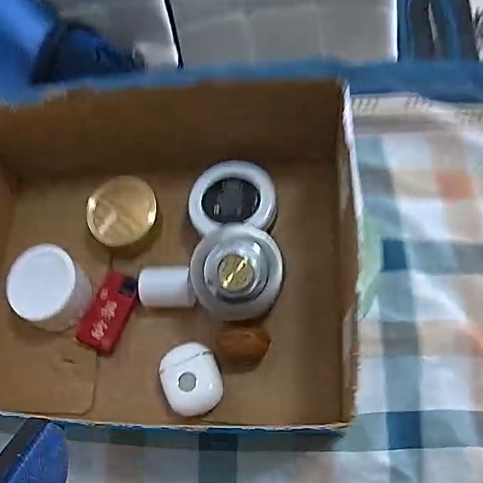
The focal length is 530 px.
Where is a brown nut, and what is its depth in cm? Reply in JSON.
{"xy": [242, 345], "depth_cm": 39.0}
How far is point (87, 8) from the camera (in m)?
0.924
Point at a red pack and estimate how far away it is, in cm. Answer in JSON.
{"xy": [107, 324], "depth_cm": 42.8}
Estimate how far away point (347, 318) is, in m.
0.365
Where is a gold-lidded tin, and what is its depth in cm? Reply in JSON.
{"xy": [120, 211], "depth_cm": 44.4}
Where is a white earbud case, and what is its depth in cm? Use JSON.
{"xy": [189, 377], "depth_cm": 39.5}
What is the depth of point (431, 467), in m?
0.376
